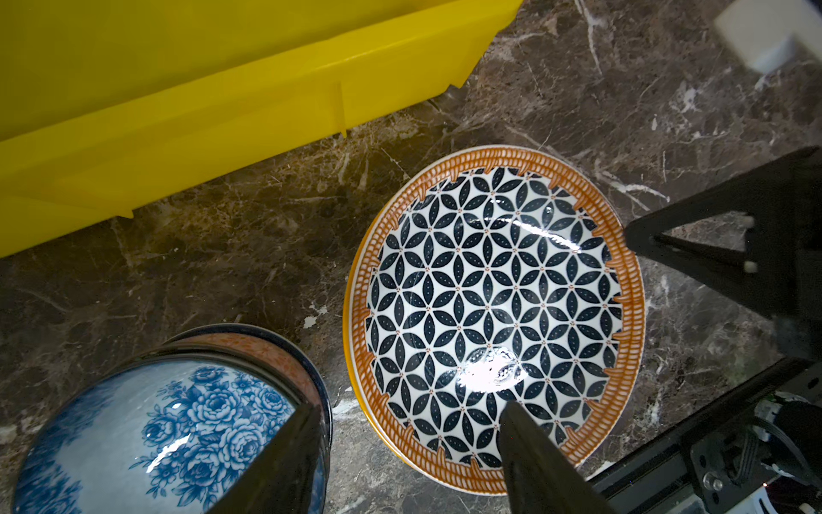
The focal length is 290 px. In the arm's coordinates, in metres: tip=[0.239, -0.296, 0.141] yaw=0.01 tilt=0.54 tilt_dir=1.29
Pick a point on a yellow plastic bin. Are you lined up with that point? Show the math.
Yellow plastic bin: at (192, 100)
Spot straight below the gripper: (380, 350)
Offset right in the image ≈ -0.081 m
Offset up in the image ≈ 0.113 m
Image right, in the arm's axes = (cos(yaw), sin(yaw)) = (cos(0.01), sin(0.01)) = (1.000, 0.010)
Image up, in the arm's axes = (-sin(yaw), cos(yaw)) = (-0.010, 1.000)
Move = offset right · image right + offset up · image up = -0.081 · (1.000, 0.010) + 0.113 · (-0.010, 1.000) = (-0.082, 0.112) m
Target = tip + move = (0.239, -0.296) + (-0.082, 0.112) = (0.157, -0.184) m
Distance to move = √((-0.082)² + 0.112²) = 0.139 m
Lined up (within 0.02 m)? 0.139 ≥ 0.02, so no
